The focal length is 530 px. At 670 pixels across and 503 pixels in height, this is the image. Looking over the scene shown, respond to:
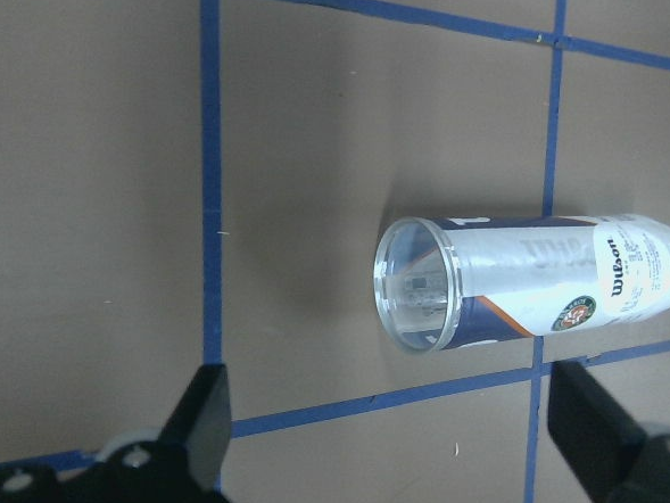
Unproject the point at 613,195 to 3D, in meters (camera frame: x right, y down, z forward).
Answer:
(0.217, -0.044, 0.408)

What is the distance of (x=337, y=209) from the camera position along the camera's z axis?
1.016ft

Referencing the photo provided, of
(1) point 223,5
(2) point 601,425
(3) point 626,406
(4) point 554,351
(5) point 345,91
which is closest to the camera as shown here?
(2) point 601,425

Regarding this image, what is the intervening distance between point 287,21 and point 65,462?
25.1cm

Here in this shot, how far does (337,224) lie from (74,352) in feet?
0.495

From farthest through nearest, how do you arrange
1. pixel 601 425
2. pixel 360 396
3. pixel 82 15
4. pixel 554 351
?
pixel 554 351
pixel 360 396
pixel 82 15
pixel 601 425

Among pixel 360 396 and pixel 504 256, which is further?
pixel 360 396

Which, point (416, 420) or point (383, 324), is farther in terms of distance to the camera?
point (416, 420)

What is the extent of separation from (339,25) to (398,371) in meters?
0.211

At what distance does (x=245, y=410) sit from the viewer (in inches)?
11.73

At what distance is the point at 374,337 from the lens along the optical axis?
1.080ft

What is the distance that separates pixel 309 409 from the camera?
12.41 inches

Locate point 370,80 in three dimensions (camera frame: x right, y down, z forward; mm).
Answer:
(21, -100, 310)

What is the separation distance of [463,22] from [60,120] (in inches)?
9.43

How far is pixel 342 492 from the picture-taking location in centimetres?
33.1

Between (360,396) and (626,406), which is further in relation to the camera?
(626,406)

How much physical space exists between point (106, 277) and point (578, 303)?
9.96 inches

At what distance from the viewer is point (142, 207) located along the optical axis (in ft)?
0.870

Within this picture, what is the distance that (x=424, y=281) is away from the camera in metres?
0.292

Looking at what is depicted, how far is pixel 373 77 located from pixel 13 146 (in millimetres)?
188

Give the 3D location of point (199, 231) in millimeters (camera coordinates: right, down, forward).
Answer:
(-70, -10, 278)

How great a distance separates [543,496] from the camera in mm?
410

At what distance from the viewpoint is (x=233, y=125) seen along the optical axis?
0.280m
